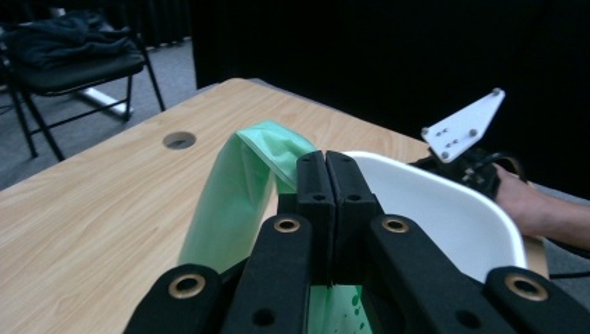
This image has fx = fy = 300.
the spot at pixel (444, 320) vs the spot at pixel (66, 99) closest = The spot at pixel (444, 320)
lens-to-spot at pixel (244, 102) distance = 58.8 centimeters
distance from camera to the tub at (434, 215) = 21.5 centimeters
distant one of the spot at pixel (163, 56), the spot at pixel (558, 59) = The spot at pixel (163, 56)
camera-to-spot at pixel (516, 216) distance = 32.4 centimeters
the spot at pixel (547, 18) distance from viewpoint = 94.6 centimeters
